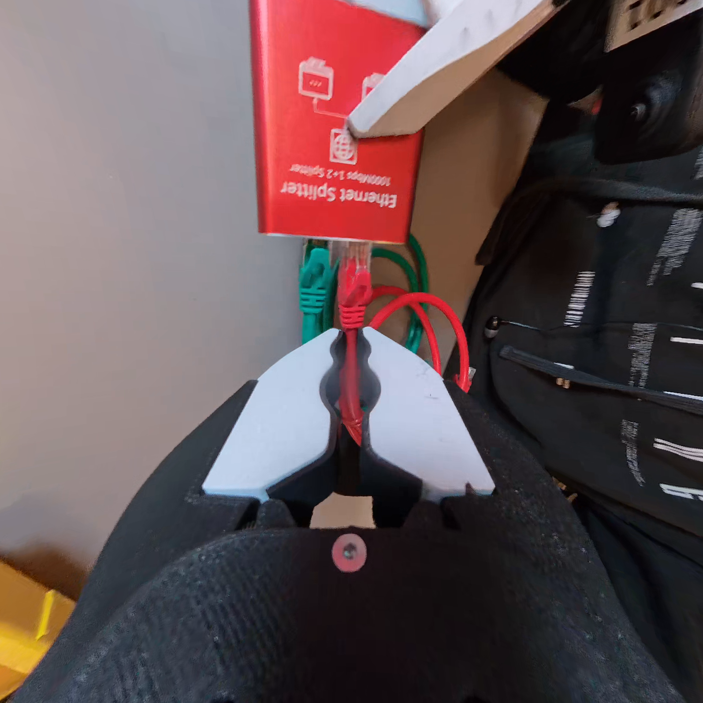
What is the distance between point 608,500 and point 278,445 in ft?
1.23

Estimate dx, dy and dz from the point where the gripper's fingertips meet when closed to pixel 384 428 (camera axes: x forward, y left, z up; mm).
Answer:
(-66, -9, -29)

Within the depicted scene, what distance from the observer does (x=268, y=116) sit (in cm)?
8.6

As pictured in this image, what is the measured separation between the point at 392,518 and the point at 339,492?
0.07 m

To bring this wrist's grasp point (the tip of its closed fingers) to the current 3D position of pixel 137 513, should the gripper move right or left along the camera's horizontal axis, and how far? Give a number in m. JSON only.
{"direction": "left", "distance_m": 0.042}

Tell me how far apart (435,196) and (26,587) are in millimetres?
344

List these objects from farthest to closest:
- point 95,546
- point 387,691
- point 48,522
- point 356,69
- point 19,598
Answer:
1. point 95,546
2. point 48,522
3. point 19,598
4. point 356,69
5. point 387,691

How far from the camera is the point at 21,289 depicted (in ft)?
0.42

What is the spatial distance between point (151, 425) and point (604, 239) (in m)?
0.37

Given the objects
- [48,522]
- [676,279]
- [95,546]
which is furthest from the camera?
[676,279]

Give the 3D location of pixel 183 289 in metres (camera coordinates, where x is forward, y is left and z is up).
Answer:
(0.162, 0.093, 0.034)

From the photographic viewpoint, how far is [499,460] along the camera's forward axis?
70 millimetres

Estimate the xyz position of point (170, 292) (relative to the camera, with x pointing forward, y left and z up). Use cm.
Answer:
(16.0, 9.8, 3.2)

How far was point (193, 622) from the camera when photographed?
0.138 ft

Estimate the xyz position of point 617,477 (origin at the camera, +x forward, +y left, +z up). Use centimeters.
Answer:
(26.8, -24.2, -11.5)

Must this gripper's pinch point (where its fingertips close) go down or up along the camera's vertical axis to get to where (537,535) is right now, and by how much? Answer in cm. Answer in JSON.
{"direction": "down", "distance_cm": 4.4}

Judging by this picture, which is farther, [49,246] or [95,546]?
[95,546]

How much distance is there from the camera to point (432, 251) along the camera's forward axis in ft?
0.82

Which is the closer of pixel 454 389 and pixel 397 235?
pixel 454 389

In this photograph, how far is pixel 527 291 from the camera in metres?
0.28

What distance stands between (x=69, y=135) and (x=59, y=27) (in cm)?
3.4

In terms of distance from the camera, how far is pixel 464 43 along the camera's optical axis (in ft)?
0.25

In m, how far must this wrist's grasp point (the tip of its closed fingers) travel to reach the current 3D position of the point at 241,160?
0.11

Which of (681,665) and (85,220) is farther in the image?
(681,665)

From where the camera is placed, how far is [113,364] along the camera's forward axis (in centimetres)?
15.9

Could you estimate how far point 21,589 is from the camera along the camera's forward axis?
150mm
